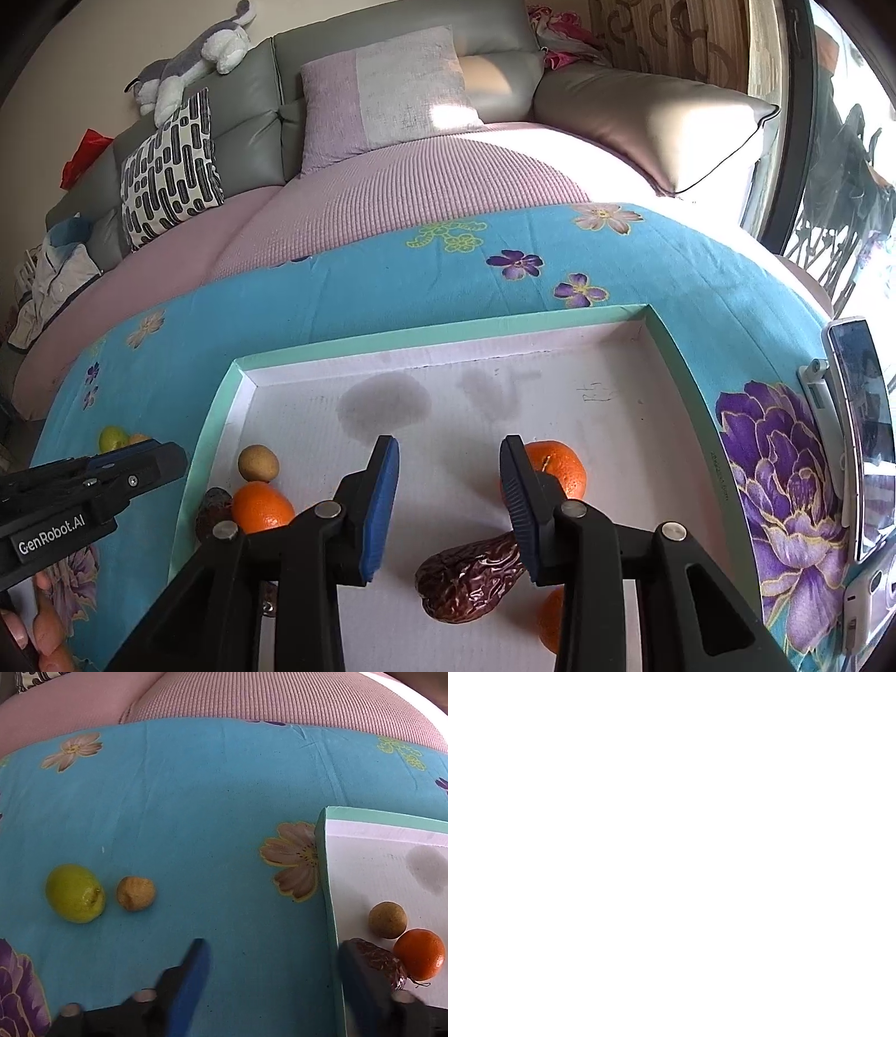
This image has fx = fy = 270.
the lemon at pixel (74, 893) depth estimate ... 149 mm
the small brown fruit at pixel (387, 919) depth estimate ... 137 mm
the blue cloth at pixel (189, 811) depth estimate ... 218 mm
